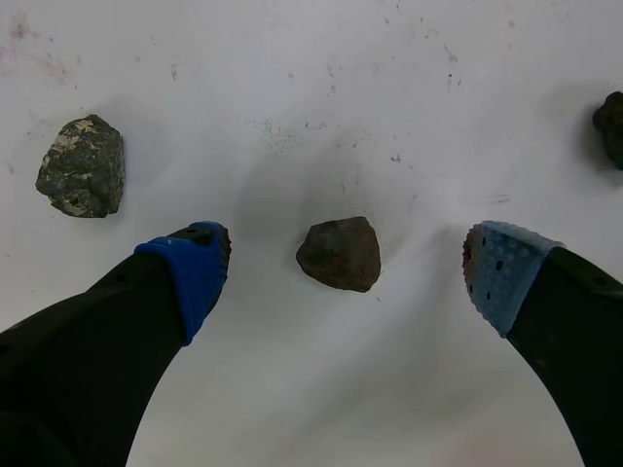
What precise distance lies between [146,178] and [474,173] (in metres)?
0.101

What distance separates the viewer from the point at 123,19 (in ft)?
0.328

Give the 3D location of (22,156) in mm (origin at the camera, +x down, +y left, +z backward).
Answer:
(-25, 88, -113)

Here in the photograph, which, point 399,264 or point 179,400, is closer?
point 399,264

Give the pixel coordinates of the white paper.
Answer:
(321, 78)

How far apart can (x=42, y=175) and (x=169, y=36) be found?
1.96 inches

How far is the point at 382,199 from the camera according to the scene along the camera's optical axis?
0.120 metres

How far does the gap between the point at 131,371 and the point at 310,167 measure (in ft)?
0.235

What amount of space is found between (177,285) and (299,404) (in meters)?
0.087

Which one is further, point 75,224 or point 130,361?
point 75,224

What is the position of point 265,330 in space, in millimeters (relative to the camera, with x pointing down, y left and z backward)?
(33, 18, -140)

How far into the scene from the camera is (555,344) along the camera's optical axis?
0.087 meters

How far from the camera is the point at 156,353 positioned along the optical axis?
8.8 cm

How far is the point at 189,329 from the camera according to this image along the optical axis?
0.099 m

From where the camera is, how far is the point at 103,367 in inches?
2.89

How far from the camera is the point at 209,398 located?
0.152 meters

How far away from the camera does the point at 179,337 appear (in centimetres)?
9.8

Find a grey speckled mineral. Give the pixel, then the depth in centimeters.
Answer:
(80, 165), 9.8 centimeters

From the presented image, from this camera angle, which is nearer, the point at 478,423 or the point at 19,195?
the point at 19,195
